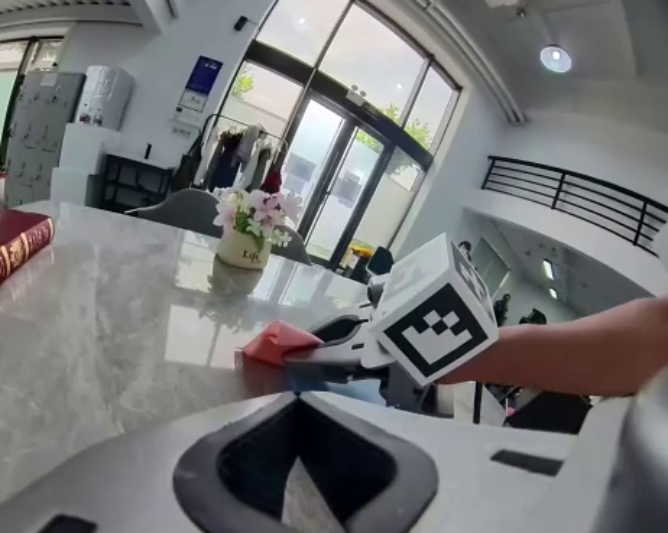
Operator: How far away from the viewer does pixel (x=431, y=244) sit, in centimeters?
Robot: about 17.7 cm
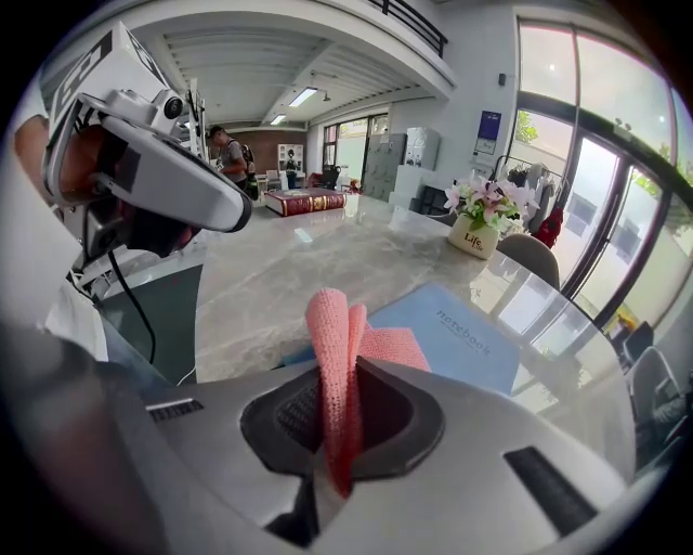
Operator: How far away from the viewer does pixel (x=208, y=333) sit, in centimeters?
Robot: about 12.8 cm
